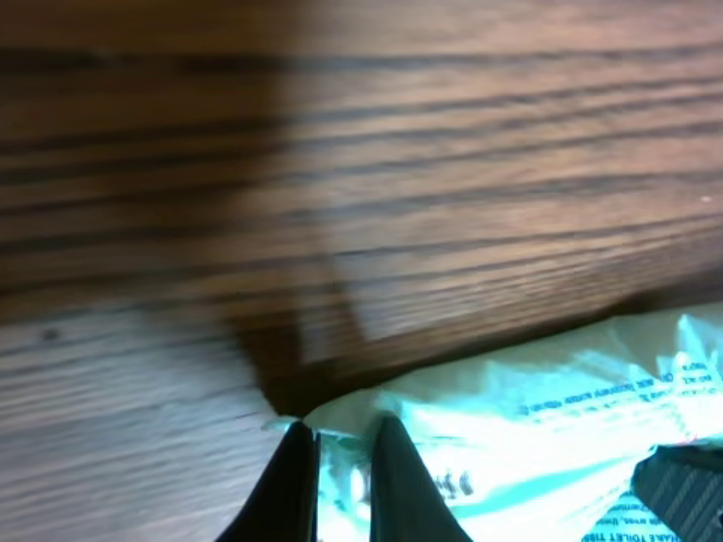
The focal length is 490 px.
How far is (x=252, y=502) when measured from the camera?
0.209ft

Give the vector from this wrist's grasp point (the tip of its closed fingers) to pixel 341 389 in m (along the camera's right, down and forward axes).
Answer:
(0.002, -0.011, 0.002)

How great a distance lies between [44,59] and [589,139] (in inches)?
2.99

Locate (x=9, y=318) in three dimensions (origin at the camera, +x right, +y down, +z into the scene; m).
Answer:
(-0.049, 0.007, 0.065)

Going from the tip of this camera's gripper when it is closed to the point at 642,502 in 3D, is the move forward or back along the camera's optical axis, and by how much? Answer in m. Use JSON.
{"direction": "forward", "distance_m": 0.026}

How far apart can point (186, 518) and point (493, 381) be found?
74 mm

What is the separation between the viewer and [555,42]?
68 mm

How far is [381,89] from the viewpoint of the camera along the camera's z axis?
0.209 feet

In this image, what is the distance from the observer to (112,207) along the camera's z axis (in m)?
0.06

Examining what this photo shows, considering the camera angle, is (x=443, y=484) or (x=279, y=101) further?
(x=443, y=484)

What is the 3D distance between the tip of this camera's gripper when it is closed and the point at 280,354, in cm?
2.3

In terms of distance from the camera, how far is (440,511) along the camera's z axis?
0.207 feet

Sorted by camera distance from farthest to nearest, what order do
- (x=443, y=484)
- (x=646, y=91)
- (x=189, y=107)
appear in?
1. (x=443, y=484)
2. (x=646, y=91)
3. (x=189, y=107)

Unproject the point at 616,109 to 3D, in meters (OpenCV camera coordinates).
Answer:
(0.040, -0.025, 0.078)

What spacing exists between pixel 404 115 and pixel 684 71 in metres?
0.05

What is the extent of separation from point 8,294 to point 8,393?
20 mm

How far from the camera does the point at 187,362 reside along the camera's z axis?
0.263 ft

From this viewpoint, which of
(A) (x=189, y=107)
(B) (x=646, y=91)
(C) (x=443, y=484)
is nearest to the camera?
(A) (x=189, y=107)

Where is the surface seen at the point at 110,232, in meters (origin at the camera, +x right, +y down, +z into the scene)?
(-0.033, -0.005, 0.063)

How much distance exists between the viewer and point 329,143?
0.215 ft

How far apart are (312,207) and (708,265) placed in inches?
3.72

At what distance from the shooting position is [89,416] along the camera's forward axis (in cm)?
8.0

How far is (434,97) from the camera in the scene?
0.07 metres

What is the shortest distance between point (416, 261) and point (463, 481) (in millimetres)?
49

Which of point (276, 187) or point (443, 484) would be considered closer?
point (276, 187)

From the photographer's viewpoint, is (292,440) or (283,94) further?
(292,440)

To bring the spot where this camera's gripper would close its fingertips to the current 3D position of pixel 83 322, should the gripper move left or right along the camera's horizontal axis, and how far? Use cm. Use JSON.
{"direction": "left", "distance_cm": 3.5}
